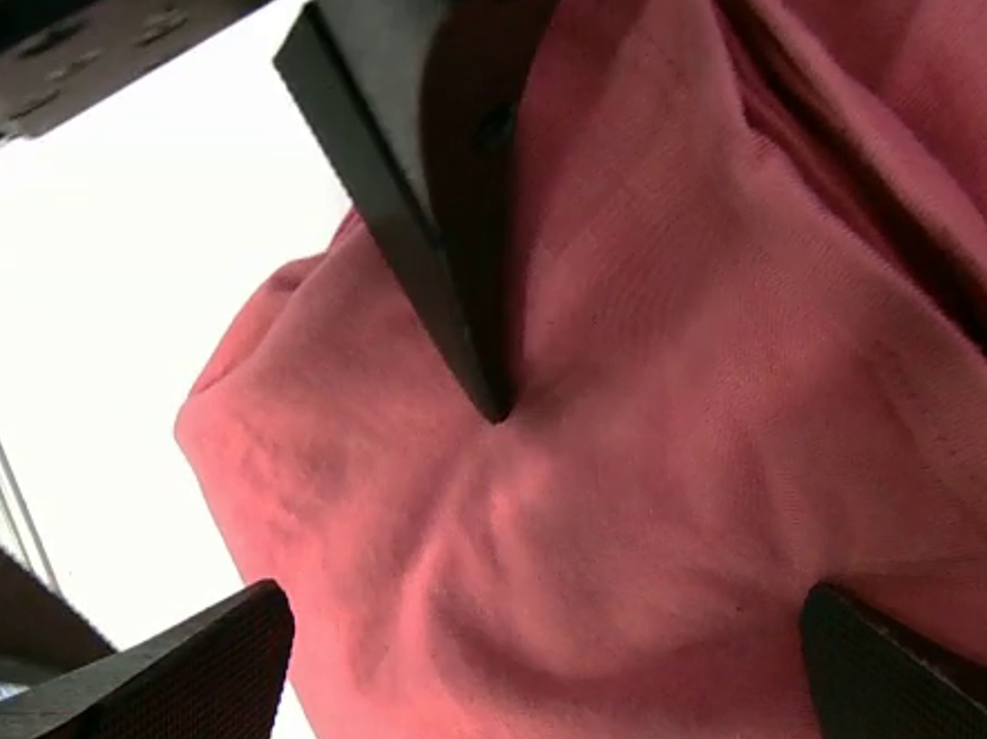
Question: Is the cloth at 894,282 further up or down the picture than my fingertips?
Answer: up

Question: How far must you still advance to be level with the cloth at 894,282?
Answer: 0.8 inches

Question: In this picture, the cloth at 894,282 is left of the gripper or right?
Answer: right

